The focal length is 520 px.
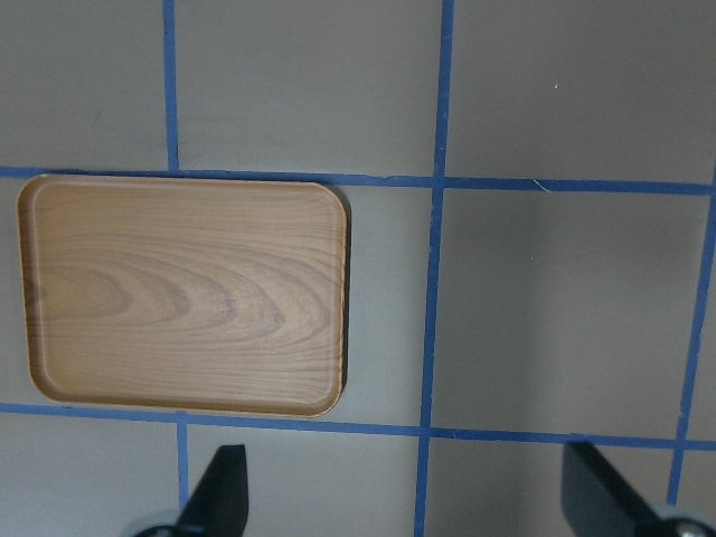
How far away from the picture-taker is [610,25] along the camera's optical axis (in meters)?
0.43

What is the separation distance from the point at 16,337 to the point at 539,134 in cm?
53.3

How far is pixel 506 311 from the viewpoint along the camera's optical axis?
477 mm

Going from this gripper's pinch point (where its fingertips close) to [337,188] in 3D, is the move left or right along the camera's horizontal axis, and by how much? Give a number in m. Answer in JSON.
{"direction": "left", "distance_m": 0.035}

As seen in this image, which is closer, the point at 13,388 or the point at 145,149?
the point at 145,149

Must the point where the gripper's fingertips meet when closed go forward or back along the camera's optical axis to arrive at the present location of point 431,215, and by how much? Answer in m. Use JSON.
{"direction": "forward", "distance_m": 0.306}

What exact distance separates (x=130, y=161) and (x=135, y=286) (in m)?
0.12

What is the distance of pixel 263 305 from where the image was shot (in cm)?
48.9

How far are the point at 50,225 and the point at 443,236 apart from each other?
36.9 centimetres

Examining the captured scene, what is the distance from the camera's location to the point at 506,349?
1.585ft

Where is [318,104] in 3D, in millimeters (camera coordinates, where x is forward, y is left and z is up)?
(457, 39, 144)

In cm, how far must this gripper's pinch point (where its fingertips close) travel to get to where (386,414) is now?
35.1

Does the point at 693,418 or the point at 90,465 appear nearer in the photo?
the point at 693,418

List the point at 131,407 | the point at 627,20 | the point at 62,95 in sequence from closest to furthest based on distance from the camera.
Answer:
the point at 627,20 < the point at 62,95 < the point at 131,407

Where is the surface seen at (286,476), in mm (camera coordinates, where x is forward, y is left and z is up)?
(518, 76, -209)

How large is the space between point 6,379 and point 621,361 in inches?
23.64

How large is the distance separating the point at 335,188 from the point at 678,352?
349 millimetres

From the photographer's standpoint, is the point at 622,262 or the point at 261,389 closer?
the point at 622,262

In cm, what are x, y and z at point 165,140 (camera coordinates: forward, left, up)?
(47.0, 18.0, 11.6)

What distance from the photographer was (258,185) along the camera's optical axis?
0.47 metres

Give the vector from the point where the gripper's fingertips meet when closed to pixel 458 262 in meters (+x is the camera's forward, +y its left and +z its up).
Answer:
(0.312, -0.075, 0.063)

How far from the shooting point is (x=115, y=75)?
463mm

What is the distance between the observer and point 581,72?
0.44 m

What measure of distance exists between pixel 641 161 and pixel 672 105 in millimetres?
52

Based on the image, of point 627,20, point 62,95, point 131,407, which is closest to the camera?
point 627,20

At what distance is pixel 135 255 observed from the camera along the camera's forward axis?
0.49 meters

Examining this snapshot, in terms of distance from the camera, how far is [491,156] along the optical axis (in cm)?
45.5
